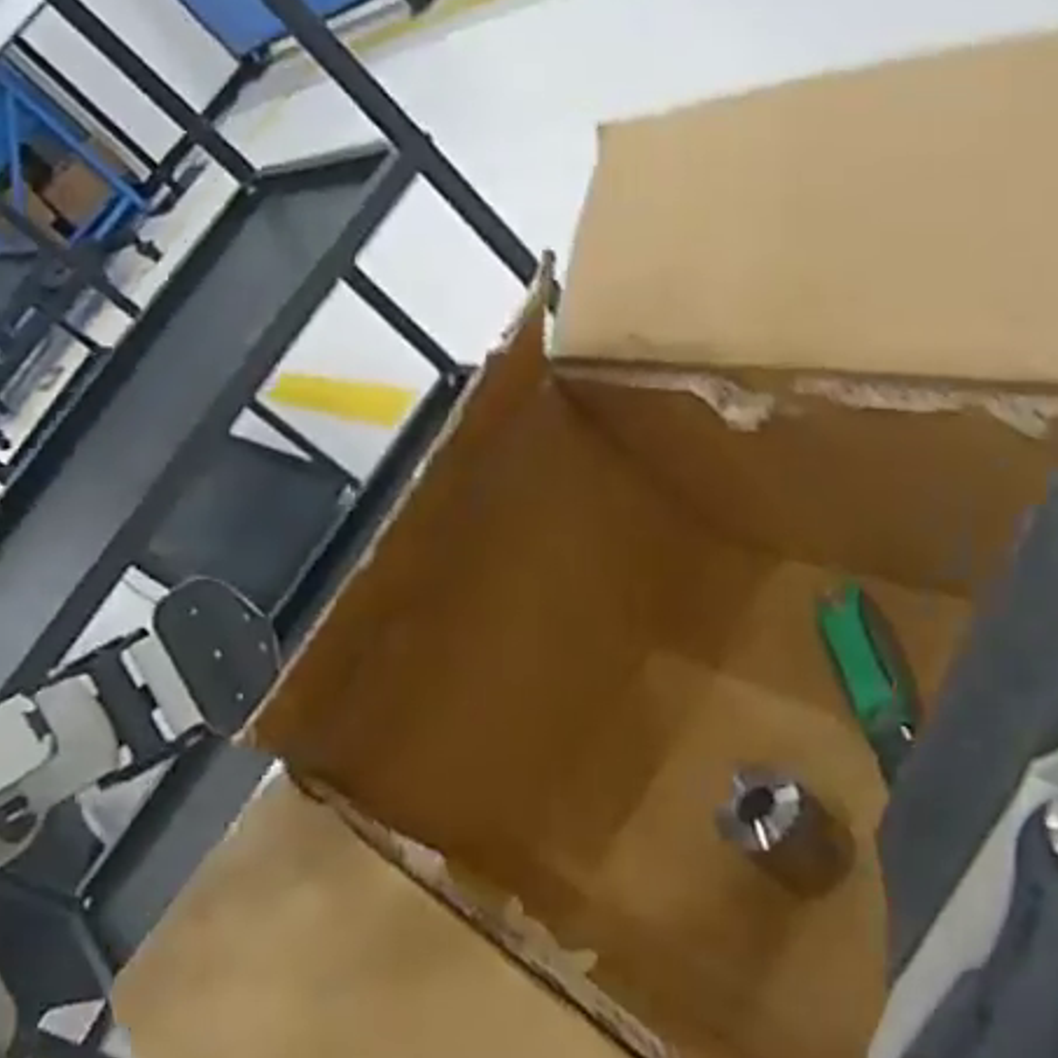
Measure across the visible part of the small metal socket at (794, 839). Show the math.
Physical size ≈ 5.7 cm
Endpoints: (731, 784), (840, 880)
Size in the image = √((840 - 731)² + (880 - 784)²) = 145 px
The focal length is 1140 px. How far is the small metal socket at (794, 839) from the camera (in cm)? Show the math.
Depth = focal length · physical size / size in the image = 1140 · 5.7 / 145 = 44.8 cm
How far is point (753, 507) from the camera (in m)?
0.556
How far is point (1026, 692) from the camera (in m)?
0.085
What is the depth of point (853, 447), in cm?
44.4
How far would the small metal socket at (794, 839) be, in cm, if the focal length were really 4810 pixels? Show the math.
Depth = focal length · physical size / size in the image = 4810 · 5.7 / 145 = 189.1 cm
